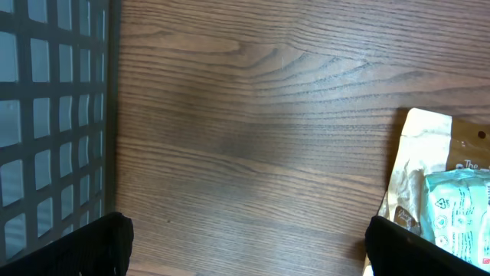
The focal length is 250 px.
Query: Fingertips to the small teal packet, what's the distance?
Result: about 228 mm
